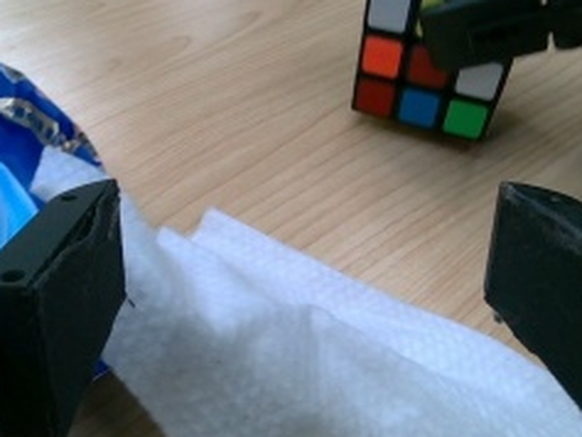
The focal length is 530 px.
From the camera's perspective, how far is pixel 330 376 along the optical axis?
141 mm

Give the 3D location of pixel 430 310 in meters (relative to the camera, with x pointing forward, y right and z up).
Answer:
(0.174, 0.044, -0.029)

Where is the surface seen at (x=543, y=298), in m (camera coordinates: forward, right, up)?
(0.088, 0.040, -0.013)

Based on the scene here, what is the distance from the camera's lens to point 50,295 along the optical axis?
67mm

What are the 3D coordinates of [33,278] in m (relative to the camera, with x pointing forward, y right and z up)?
(0.065, -0.033, -0.008)

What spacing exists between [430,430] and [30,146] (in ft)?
0.528

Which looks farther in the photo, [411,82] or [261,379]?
[411,82]

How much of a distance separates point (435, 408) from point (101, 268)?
0.310 ft

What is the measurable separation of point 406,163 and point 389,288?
6.6 cm

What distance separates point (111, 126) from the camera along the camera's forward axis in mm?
224

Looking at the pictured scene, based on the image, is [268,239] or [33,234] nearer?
[33,234]

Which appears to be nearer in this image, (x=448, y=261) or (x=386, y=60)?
(x=448, y=261)

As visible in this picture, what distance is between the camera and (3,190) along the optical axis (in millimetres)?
176

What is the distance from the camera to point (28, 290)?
63 millimetres

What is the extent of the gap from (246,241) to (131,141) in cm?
7.5

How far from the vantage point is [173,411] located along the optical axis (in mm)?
136

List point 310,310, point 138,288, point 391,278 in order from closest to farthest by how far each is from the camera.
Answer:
point 138,288 < point 310,310 < point 391,278

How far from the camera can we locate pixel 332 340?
14.9 cm

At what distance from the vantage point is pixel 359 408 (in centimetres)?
13.7

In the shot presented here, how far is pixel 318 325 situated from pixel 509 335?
0.062 m

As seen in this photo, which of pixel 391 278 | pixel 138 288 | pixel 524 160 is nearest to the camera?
pixel 138 288

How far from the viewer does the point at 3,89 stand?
0.644 ft
